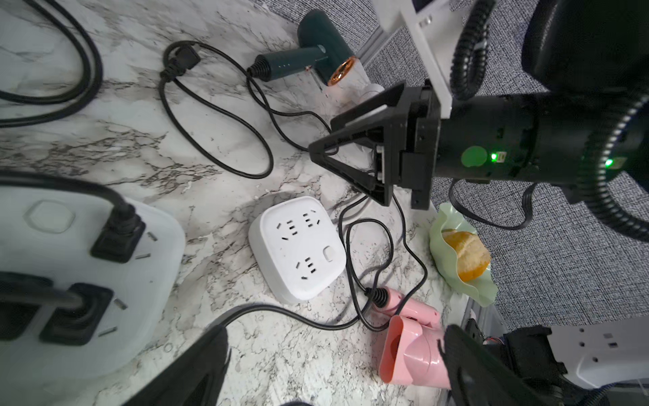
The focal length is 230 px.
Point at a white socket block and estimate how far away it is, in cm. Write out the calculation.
Location: (298, 250)
Edges: (276, 205), (319, 292)
Size in the image = √((319 − 276)² + (292 − 205)²) = 97 px
Actual size ≈ 9.4 cm
Depth = focal length × actual size / size in the image = 230 × 9.4 / 97 = 22.3 cm
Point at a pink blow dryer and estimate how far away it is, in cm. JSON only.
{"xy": [411, 360], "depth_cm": 25.9}
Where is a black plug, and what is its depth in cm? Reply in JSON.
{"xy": [122, 231], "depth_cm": 12.6}
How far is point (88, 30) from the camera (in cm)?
20.2
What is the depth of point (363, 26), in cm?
64.2
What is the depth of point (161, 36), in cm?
25.0
